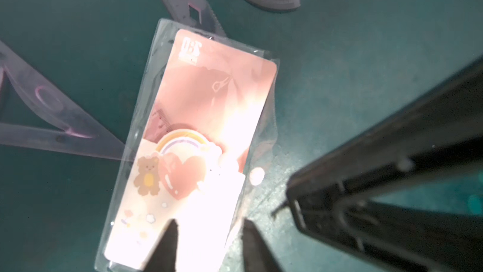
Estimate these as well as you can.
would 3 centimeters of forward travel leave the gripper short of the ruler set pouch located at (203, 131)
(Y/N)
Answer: Y.
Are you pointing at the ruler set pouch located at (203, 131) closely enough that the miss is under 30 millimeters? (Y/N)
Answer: Y.
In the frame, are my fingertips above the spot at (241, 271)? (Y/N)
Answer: Y.
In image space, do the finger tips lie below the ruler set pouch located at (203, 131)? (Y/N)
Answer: Y.
